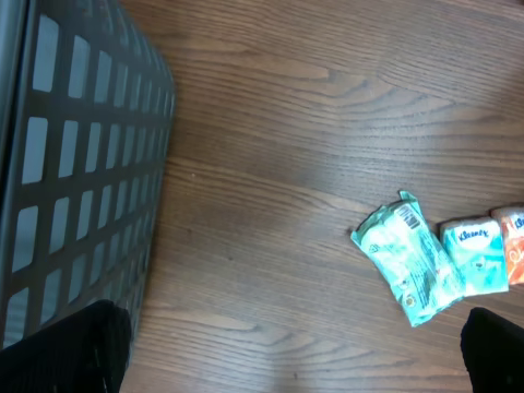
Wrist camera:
the teal foil packet near column 394, row 238 len: 11.7 cm.
width (the teal foil packet near column 394, row 238): 6.4 cm.
estimated 3D distance, the teal foil packet near column 394, row 238 to the grey lattice basket near column 91, row 112: 28.5 cm.
